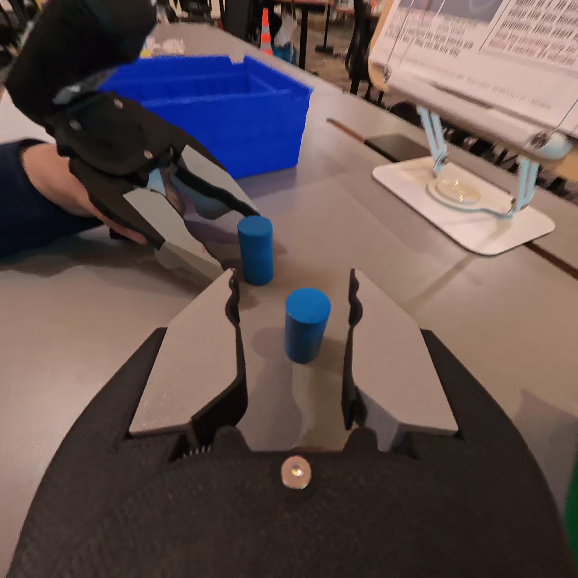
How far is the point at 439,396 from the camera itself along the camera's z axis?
0.219ft

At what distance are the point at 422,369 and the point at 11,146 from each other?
13.12 inches

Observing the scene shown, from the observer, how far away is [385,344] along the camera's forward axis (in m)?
0.084

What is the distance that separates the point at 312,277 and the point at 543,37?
0.266 m

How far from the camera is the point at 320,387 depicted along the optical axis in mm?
195

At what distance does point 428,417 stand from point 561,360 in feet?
0.847

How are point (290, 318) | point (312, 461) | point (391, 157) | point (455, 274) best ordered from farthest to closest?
point (391, 157) → point (455, 274) → point (290, 318) → point (312, 461)

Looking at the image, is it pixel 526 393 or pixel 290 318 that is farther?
pixel 526 393

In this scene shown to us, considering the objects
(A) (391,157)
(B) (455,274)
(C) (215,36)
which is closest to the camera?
(B) (455,274)

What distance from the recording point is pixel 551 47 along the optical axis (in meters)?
0.201

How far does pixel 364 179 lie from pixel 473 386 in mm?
399

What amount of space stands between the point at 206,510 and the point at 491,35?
379mm

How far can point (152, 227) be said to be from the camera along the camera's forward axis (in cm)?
19.1

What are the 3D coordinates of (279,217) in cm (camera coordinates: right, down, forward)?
(-1.0, -9.1, 33.3)

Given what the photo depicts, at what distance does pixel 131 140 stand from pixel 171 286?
121mm

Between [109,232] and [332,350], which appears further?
[109,232]

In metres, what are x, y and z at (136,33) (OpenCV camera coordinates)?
(-0.076, -0.129, 0.136)

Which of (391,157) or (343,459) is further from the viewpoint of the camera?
(391,157)

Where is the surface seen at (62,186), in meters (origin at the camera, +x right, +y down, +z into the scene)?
(-0.181, -0.083, 0.215)

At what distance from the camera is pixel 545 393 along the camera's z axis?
19.8cm

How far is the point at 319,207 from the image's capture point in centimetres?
35.2

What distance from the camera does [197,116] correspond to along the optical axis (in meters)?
0.298

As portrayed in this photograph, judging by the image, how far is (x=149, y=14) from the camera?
0.453ft
